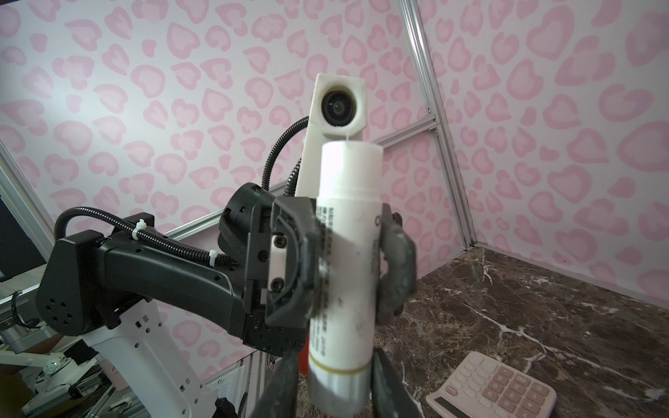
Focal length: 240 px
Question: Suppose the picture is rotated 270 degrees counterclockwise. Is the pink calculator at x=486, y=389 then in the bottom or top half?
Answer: bottom

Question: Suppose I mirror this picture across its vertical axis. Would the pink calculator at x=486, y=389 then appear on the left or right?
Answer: left

